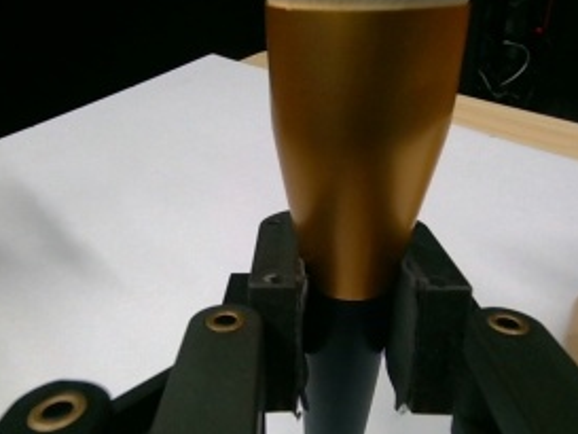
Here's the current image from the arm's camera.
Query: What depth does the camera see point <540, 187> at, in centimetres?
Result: 31.5 centimetres.
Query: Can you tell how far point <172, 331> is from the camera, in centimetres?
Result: It's about 25.8 centimetres away.
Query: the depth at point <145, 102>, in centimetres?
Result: Looks like 52.1 centimetres.
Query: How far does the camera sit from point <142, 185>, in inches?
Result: About 15.1 inches from the camera.
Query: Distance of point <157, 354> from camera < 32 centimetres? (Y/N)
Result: Y
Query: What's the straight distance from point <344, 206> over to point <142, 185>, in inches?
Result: It's about 13.5 inches.
